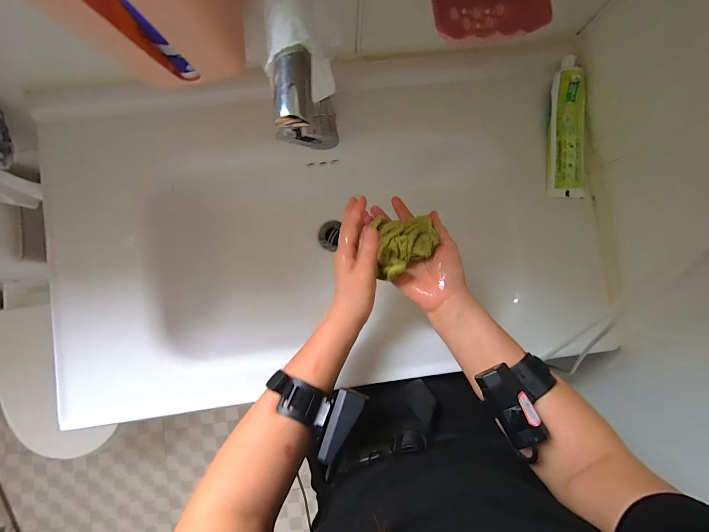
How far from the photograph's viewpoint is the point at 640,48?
374 millimetres

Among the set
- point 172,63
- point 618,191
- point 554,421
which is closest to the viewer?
point 554,421

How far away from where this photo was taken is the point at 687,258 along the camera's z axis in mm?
336

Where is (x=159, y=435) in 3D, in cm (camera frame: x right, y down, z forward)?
(-74.2, 64.2, 115.8)

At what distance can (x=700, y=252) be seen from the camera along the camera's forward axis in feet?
1.06

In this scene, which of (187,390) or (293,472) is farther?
(187,390)

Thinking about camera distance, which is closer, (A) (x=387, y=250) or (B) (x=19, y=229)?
(A) (x=387, y=250)

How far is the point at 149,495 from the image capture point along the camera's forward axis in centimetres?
44.0

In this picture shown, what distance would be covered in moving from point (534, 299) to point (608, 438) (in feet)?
0.70

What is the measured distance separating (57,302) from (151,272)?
0.13 m

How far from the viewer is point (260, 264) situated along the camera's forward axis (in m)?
0.62

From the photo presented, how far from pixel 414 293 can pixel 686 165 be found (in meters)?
0.32

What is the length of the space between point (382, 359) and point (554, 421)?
215 millimetres

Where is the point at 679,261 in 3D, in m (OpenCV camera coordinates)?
(0.369, -0.006, 0.347)

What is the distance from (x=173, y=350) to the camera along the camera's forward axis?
44.7 centimetres

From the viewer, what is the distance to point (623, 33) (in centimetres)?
39.2

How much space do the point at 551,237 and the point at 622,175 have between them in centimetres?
11.4

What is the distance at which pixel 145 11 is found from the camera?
0.821ft

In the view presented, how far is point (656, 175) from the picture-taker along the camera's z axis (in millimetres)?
360

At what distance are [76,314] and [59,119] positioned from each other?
0.29 metres

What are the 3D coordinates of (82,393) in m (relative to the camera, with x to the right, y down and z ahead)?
(-0.383, 0.179, 0.430)

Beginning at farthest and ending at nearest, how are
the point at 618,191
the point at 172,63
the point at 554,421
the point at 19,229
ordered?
the point at 19,229, the point at 618,191, the point at 172,63, the point at 554,421
